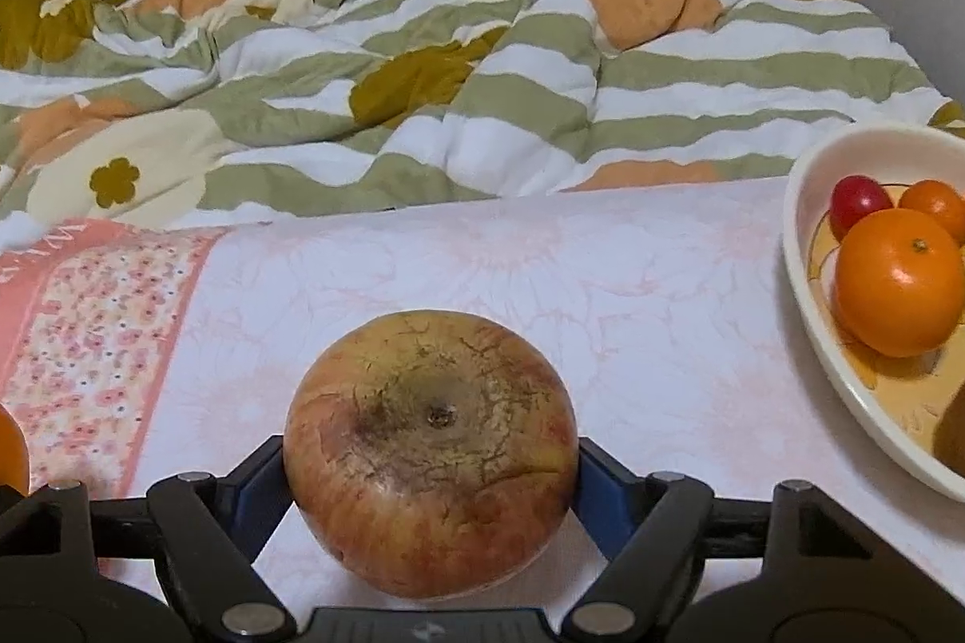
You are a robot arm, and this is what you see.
the large mottled red-yellow apple located at x=430, y=446 range from camera (inches): 4.3
the large mottled red-yellow apple located at x=430, y=446_width (inches): 2.3
